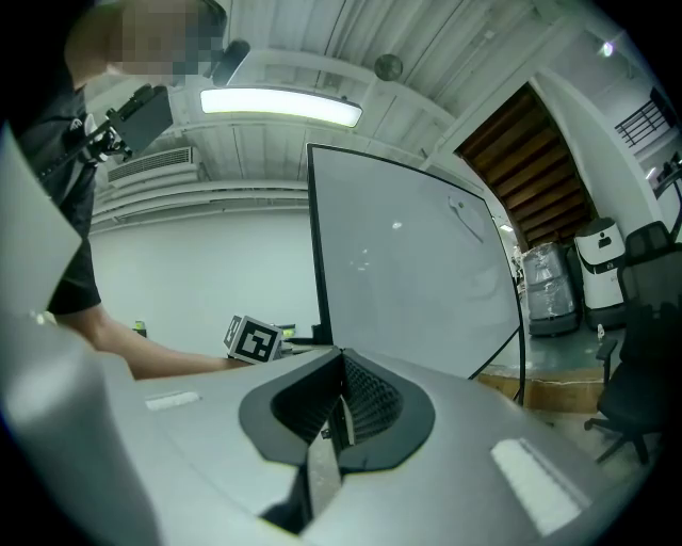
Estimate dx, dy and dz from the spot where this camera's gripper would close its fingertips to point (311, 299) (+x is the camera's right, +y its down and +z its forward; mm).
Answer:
(-358, 281, 1779)

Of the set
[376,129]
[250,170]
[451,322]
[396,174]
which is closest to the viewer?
[451,322]

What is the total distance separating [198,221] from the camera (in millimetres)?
1679

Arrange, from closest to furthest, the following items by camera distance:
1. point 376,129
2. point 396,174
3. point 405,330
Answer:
point 405,330 < point 396,174 < point 376,129

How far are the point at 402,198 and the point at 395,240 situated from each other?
0.186 meters

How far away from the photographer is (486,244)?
0.658m

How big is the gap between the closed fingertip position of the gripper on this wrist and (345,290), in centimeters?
26.0

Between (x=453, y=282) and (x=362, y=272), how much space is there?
0.353 meters

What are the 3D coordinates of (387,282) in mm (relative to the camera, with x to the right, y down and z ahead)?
(117, 28, 408)

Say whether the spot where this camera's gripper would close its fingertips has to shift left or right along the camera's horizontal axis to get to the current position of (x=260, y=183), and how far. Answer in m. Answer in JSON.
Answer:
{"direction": "left", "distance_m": 0.901}

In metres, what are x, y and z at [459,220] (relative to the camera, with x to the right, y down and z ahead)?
(0.534, -0.232, 0.619)

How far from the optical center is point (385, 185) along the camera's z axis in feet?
1.689

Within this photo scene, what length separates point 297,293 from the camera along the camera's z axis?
1.854 meters

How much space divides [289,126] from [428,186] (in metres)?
1.476

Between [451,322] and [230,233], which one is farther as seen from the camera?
[230,233]

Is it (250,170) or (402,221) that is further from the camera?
(250,170)

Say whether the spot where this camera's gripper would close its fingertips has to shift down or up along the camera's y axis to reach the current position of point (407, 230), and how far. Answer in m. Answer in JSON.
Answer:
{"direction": "up", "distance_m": 0.181}

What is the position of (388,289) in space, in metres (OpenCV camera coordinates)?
(0.119, 0.047, 0.403)

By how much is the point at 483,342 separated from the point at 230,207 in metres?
2.631

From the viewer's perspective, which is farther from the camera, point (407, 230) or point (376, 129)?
point (376, 129)

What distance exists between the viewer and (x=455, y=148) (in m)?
1.254

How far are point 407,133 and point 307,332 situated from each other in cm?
251.5

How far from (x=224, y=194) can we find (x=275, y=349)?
2.094m

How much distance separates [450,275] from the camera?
497mm

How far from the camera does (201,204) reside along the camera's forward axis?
165.4 cm

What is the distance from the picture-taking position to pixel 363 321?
1.177 feet

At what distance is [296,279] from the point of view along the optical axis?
6.207 ft
